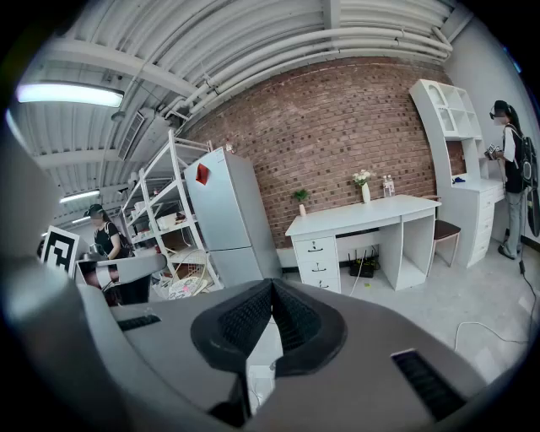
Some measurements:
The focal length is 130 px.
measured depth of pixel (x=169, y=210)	2.178 m.
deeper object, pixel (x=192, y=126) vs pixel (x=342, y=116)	Pixel (x=192, y=126).
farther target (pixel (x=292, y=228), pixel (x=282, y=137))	Pixel (x=282, y=137).
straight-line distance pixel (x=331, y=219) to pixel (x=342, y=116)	1.142 m.
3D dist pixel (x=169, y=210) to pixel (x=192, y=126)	1.651 m.
